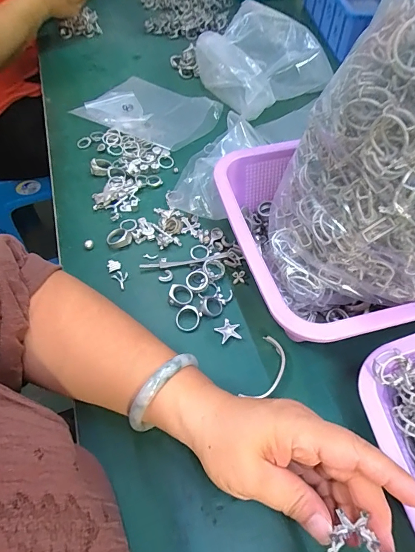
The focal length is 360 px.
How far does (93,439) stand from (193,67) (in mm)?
603

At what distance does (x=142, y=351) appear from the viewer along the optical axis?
0.883ft

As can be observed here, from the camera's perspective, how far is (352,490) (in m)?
0.208

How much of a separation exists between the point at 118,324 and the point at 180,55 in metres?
0.545

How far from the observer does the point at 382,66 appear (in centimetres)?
20.9

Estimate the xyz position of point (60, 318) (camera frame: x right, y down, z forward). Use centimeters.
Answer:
(-11.4, 3.3, 27.5)

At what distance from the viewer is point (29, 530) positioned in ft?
0.545

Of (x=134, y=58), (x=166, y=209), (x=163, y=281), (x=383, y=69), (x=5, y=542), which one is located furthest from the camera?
(x=134, y=58)

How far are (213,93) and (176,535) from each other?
0.608m

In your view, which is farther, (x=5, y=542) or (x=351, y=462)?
(x=351, y=462)

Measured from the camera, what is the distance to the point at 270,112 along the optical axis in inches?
21.20

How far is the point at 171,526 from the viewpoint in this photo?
259 mm

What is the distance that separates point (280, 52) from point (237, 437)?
0.570 meters

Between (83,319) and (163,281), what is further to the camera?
(163,281)

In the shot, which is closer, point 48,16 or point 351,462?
point 351,462

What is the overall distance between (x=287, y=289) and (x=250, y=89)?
32.1cm

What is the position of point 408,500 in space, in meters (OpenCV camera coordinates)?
(0.106, 0.119, 0.190)

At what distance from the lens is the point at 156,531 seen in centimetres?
25.8

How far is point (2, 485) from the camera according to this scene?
16.7 centimetres

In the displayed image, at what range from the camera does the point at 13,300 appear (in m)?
0.254

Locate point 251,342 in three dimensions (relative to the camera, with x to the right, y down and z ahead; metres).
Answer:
(0.042, 0.064, 0.342)

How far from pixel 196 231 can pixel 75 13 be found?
0.547 meters

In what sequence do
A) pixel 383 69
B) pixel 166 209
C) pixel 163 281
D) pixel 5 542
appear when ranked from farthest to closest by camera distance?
1. pixel 166 209
2. pixel 163 281
3. pixel 383 69
4. pixel 5 542
